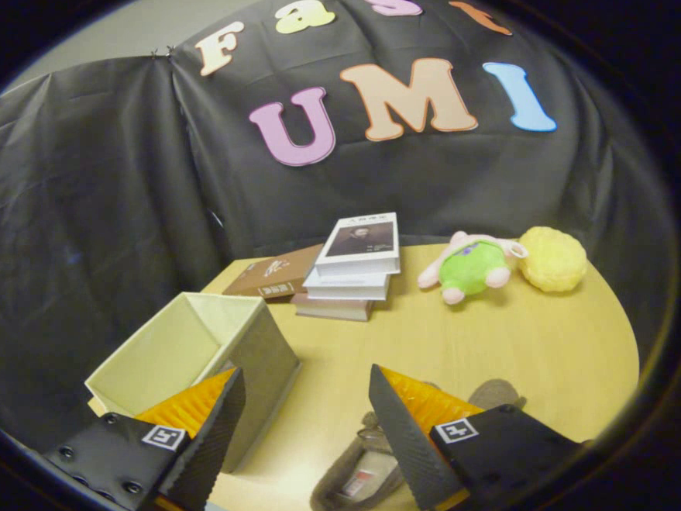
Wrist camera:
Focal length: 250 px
Of the two, the light wood table @ (504,357) and point (378,345), which is closest to the camera?
Answer:
light wood table @ (504,357)
Could you estimate how far point (392,232) is from the camera (cm)? Digits only.
Answer:
57.8
Of point (259,104) and point (347,442), which has the smaller depth?
Answer:
point (347,442)
Let me know the depth of point (214,267). [cm] Digits only.
Answer:
98.8
